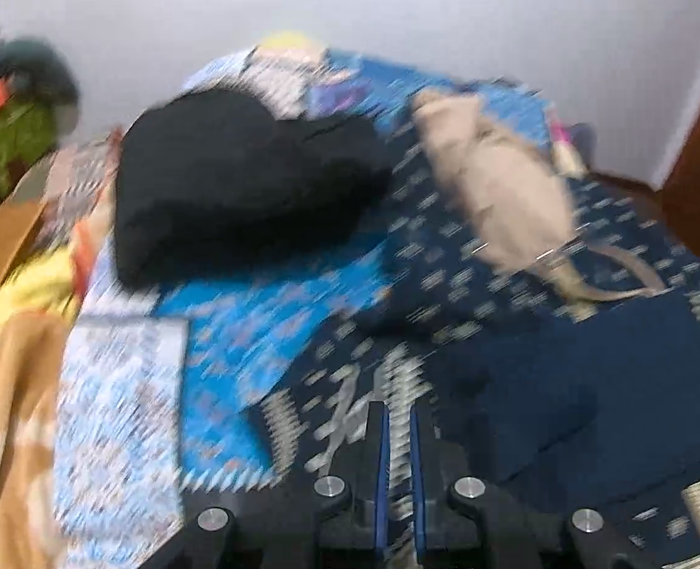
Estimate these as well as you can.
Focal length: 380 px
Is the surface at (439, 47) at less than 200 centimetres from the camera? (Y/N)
Y

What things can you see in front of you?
Piled clothes and fabrics, a beige strapped item

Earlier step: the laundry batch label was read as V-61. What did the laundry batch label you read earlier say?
V-61

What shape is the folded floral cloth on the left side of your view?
Roughly rectangular

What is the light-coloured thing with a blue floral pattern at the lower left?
It is a piece of patterned cloth, folded into a neat strip.

